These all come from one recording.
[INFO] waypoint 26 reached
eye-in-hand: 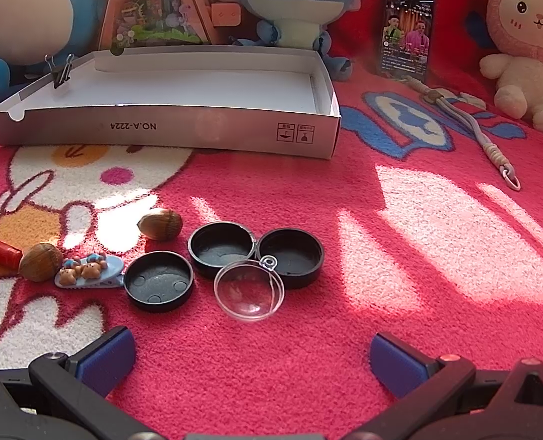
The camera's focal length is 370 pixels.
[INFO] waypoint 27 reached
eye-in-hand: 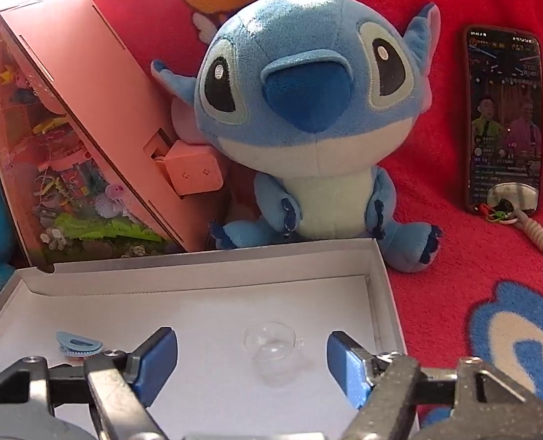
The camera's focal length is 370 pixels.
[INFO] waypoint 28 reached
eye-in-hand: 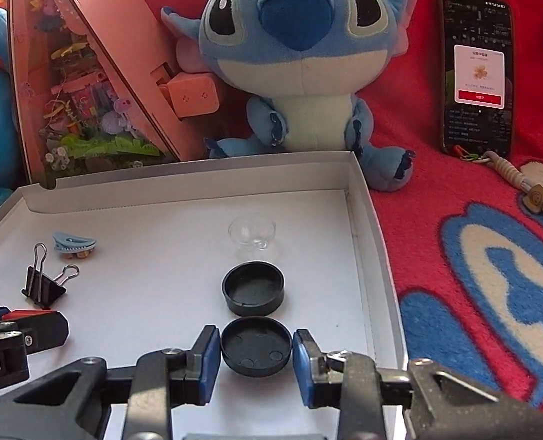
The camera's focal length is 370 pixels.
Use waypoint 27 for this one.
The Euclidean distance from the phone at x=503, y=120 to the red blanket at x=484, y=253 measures 12 centimetres.
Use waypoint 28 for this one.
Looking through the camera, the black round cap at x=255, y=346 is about 17 centimetres away.
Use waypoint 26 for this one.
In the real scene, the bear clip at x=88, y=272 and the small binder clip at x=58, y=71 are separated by 31 centimetres, point to point.
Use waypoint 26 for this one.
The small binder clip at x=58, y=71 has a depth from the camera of 35 centimetres.
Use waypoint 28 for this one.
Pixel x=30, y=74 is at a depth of 25 centimetres.
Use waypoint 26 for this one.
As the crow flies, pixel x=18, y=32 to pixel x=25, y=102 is 17 centimetres.
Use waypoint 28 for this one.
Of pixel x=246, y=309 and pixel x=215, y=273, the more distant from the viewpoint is pixel x=215, y=273.
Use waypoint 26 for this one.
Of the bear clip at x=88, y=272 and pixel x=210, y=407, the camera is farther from the bear clip at x=88, y=272.
